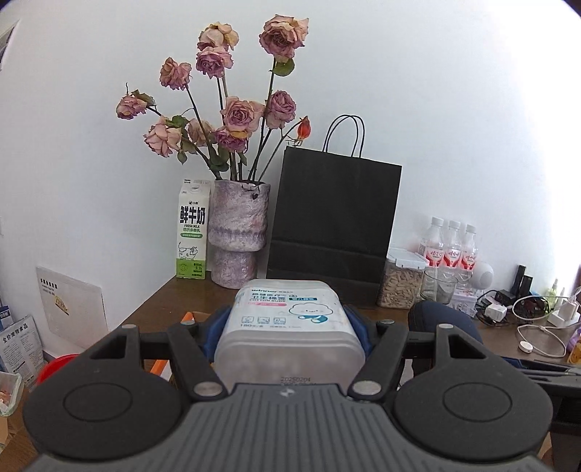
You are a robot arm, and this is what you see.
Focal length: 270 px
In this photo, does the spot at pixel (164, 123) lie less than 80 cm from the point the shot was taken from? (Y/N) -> Y.
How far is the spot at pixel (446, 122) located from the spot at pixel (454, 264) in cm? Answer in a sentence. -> Going straight from the spot at pixel (446, 122) to the spot at pixel (454, 264) covers 39.5 cm.
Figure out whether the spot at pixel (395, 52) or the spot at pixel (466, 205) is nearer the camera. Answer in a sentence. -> Between the spot at pixel (466, 205) and the spot at pixel (395, 52), the one more in the foreground is the spot at pixel (395, 52).
